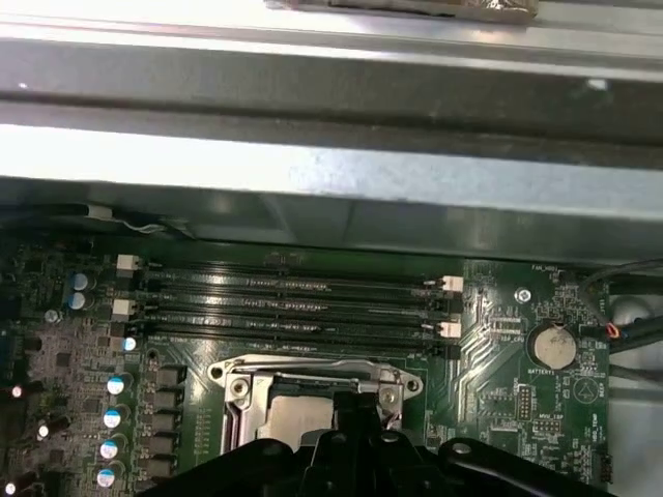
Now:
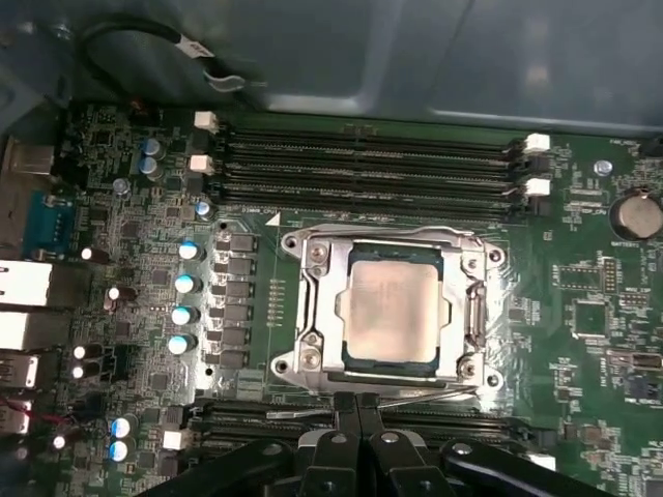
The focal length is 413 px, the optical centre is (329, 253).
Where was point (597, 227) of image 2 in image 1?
[514, 354]
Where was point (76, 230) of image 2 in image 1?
[10, 359]
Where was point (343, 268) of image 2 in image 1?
[263, 402]
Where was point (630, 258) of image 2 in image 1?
[545, 385]
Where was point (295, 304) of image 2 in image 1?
[220, 433]
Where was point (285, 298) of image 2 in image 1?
[211, 426]
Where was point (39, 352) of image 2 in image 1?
out of view
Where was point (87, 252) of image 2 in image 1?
[17, 389]
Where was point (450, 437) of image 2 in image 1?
out of view
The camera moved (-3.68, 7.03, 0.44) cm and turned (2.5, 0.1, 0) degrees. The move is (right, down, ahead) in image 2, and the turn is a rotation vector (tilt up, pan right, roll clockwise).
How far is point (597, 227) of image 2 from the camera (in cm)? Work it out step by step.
Same point in image 1: (514, 354)
Lens distortion: small
Corrected for the turn = (514, 354) rotated by (-2.5, -0.1, 0) degrees = (515, 373)
Disparity in y = 373 - 227 = 146 px
Pixels from centre = 373 - 253 = 120 px
Depth = (focal length · move down - pixels from centre · move ahead) / disparity = (413 · 7.03 - 120 · 0.44) / 146 = (2903.39 - 52.8) / 146 = 2850.59 / 146 = 19.5 cm
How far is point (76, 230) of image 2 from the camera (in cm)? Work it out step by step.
Same point in image 1: (10, 359)
Lens distortion: small
Corrected for the turn = (10, 359) rotated by (-2.5, -0.1, 0) degrees = (5, 379)
Disparity in y = 379 - 230 = 149 px
Pixels from centre = 379 - 253 = 126 px
Depth = (focal length · move down - pixels from centre · move ahead) / disparity = (413 · 7.03 - 126 · 0.44) / 149 = (2903.39 - 55.44) / 149 = 2847.95 / 149 = 19.1 cm
